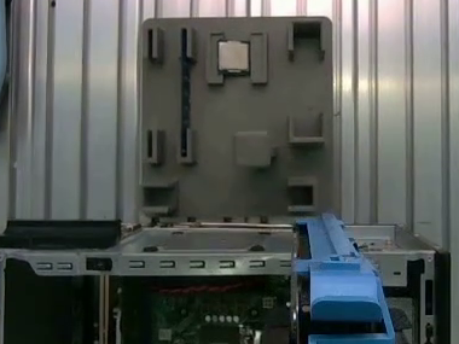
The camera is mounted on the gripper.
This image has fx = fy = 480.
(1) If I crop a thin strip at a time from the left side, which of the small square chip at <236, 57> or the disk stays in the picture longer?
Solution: the disk
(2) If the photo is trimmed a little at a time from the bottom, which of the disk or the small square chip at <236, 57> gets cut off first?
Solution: the disk
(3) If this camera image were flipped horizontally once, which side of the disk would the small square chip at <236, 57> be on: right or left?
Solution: right
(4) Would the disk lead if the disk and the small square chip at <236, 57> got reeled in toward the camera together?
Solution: yes
